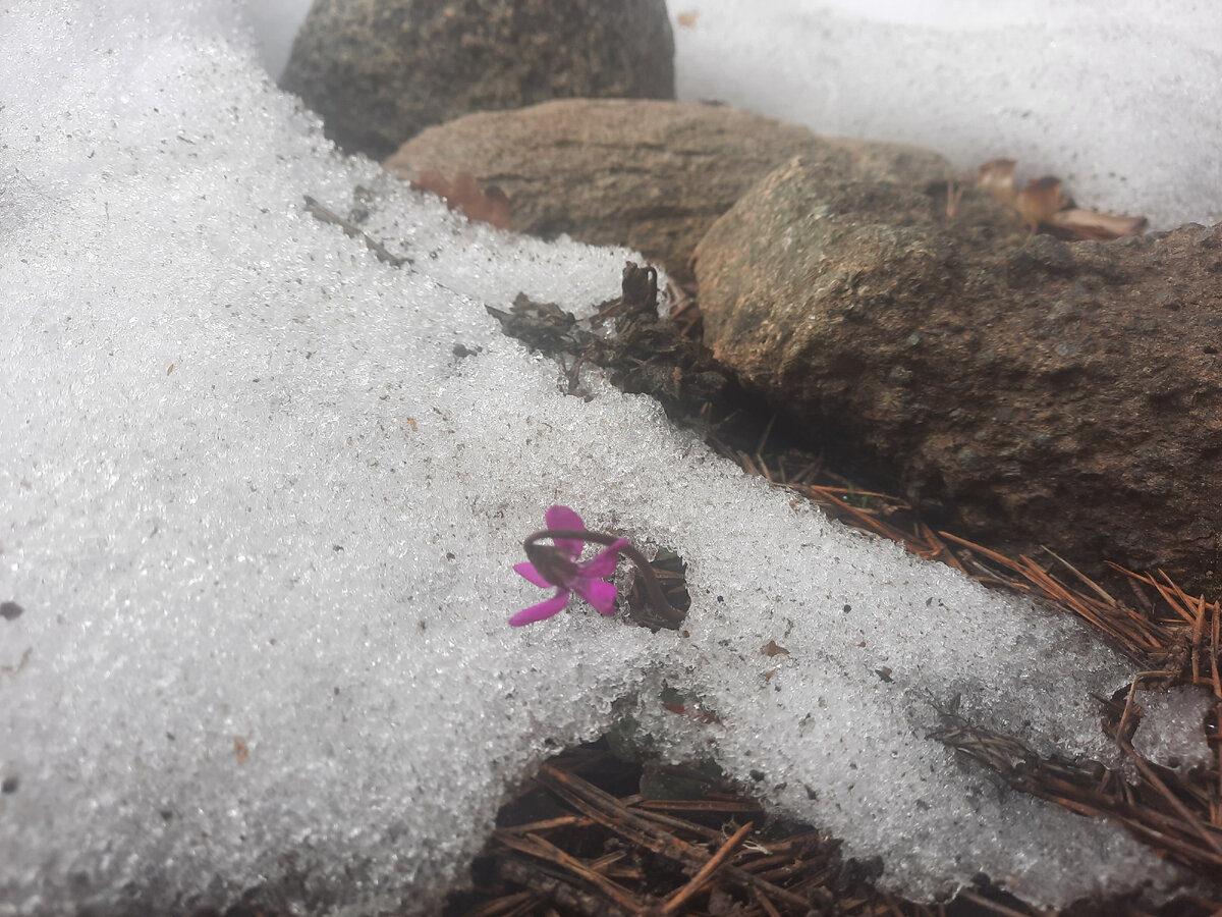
1. Please tell me how long the dead leaf at (1053, 206) is.
(A) 4.9 centimetres (B) 7.6 centimetres
(A) 4.9 centimetres
2. Any idea how wide the pink flower is?
(A) 2.0 centimetres (B) 3.2 centimetres
(A) 2.0 centimetres
3. Need the closer of the pink flower and the brown rock at (640, 167) to the camera.
(A) the brown rock (B) the pink flower
(B) the pink flower
4. What's the curved dark stalk's width, in cm?
0.2 centimetres.
5. How far back from the lens is the curved dark stalk?
(A) 13.7 centimetres (B) 8.1 centimetres (C) 4.8 centimetres (D) 23.1 centimetres
(A) 13.7 centimetres
